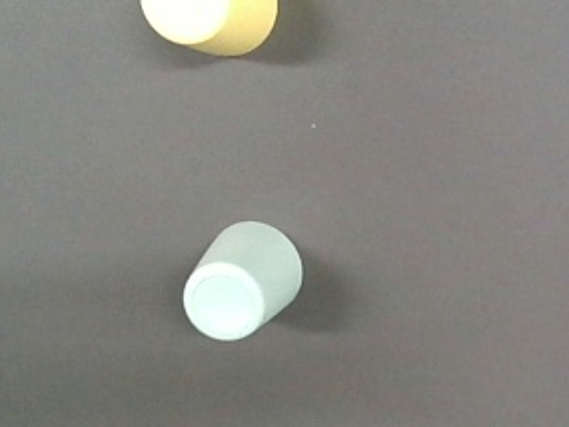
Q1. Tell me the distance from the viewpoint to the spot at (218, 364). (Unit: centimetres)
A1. 64.4 centimeters, roughly.

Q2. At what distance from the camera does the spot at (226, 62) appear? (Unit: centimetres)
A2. It's roughly 58.8 centimeters from the lens.

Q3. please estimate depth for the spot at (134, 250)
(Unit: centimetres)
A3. I'd estimate 63.6 centimeters.

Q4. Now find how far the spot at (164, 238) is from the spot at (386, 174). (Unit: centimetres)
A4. About 18.1 centimeters apart.

